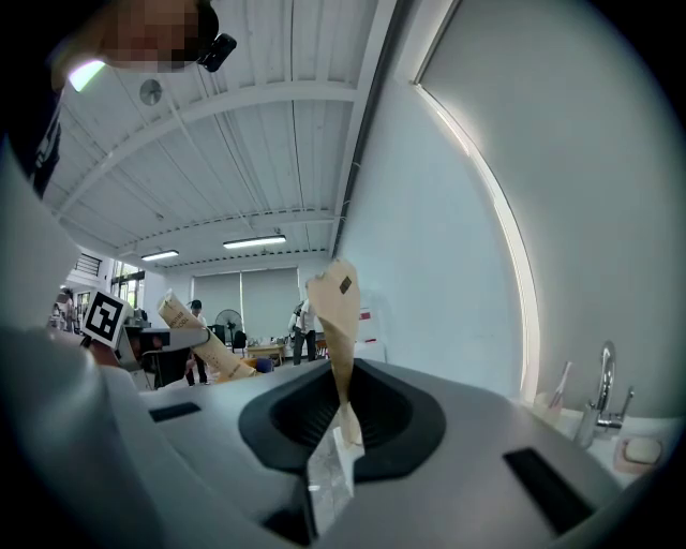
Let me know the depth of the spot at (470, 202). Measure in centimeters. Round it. approx. 47 cm
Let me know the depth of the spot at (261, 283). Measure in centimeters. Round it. approx. 419 cm
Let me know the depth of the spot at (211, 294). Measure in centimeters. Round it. approx. 385 cm
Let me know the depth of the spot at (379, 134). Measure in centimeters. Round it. approx. 111 cm
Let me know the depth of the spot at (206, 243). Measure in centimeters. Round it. approx. 317 cm
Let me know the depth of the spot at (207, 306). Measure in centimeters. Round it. approx. 378 cm
